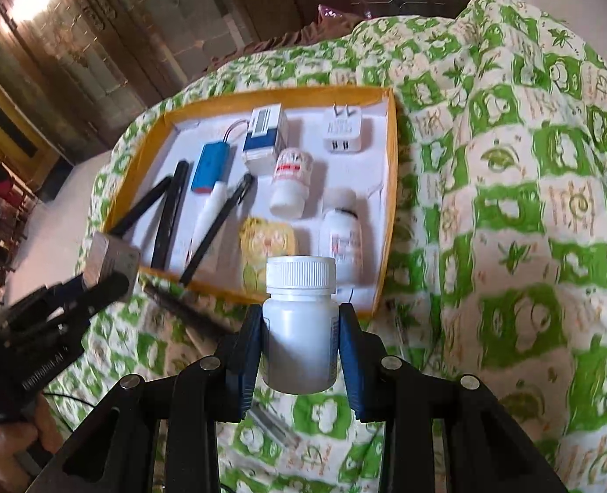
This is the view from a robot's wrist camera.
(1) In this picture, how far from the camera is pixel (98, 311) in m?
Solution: 0.139 m
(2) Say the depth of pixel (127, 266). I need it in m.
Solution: 0.167 m
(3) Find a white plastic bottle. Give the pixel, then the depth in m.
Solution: (300, 334), 0.100 m
